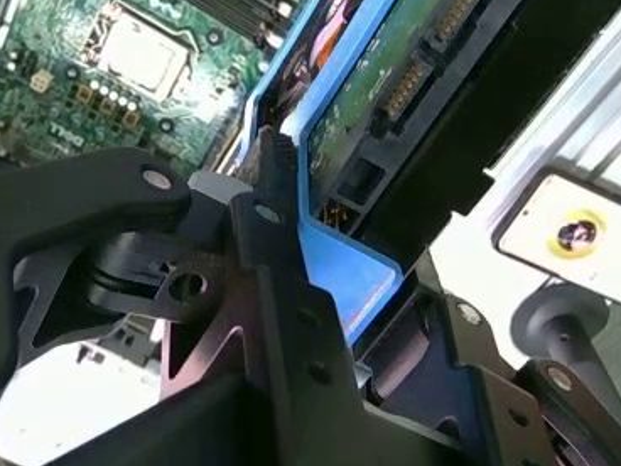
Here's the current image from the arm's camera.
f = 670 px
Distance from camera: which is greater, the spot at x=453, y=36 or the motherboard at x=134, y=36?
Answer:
motherboard
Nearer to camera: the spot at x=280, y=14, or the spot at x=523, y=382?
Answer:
spot at x=523, y=382
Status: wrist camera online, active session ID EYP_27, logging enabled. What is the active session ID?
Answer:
The active session ID is EYP_27.
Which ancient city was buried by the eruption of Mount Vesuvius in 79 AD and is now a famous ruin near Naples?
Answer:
Pompeii was buried by that eruption.
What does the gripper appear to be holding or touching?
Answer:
The edge of a blue part
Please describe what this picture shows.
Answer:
A black gripper reaches toward a blue-edged part with a green circuit board and connectors, with a larger green circuit board at the top left and a pale rectangular object with a yellow ring on the right.
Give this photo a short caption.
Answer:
Robot gripper working among computer parts
